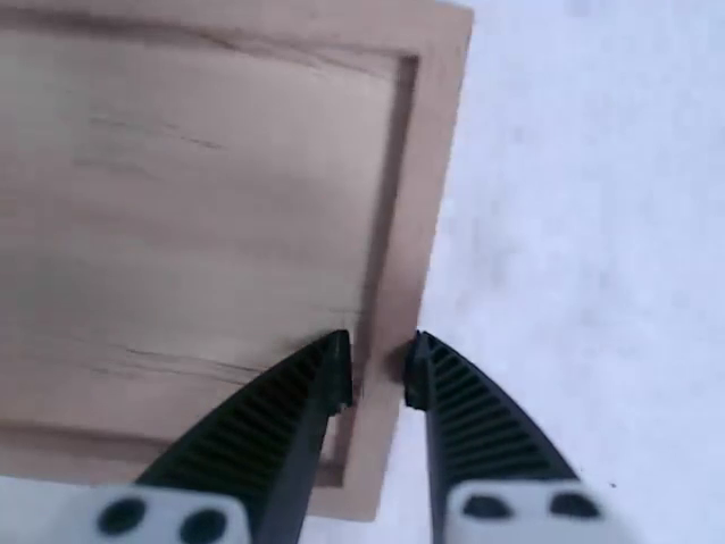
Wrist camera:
1. Let me know the depth of the spot at pixel 191,220.
1: 0.12 m 2: 0.19 m 3: 0.29 m
1
2. Tell me the distance from the viewpoint to the spot at pixel 697,333.
1: 0.12 m 2: 0.06 m
1
3. does the camera sit more than 0.07 m from the spot at pixel 51,33
1: Yes 2: No
1
4. Estimate the distance from the camera to the spot at pixel 351,228.
1: 0.20 m 2: 0.12 m
2
5. Depth to the spot at pixel 468,127, please.
1: 0.17 m 2: 0.11 m
2
6. How far does the spot at pixel 211,97 lie from the point of view of this shot?
1: 0.11 m 2: 0.07 m
1
